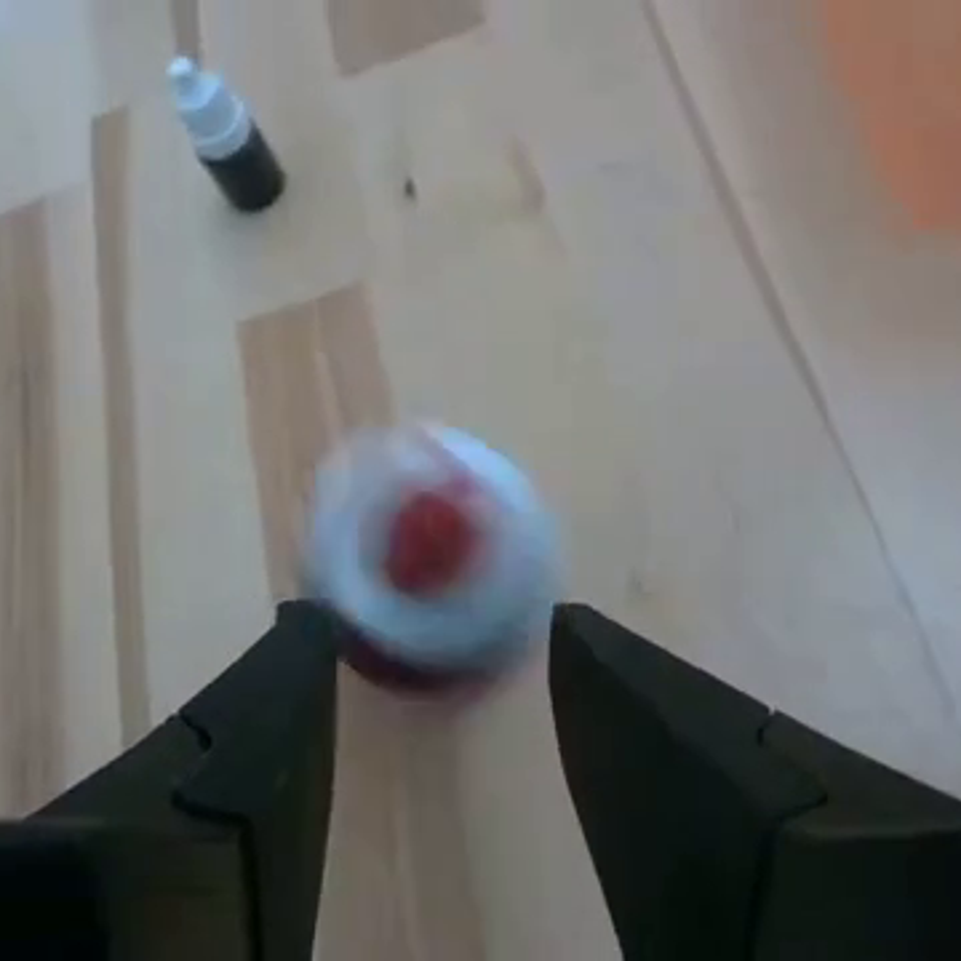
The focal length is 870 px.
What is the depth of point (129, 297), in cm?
25.8
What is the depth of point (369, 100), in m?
0.253
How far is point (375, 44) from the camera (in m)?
0.261
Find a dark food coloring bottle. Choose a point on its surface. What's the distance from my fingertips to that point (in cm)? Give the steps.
Where the fingertips would meet: pixel (445, 634), depth ≈ 10.9 cm
Dark food coloring bottle: pixel (230, 145), depth ≈ 23.1 cm
Ahead = object depth - fingertip depth = 23.1 - 10.9 = 12.2 cm
Right of the fingertips ≈ -4.5 cm
Down from the fingertips ≈ -11.0 cm
Total distance = sqrt(ahead^2 + right^2 + down^2) = sqrt(12.2^2 + (-4.5)^2 + (-11.0)^2) = 17.0 cm
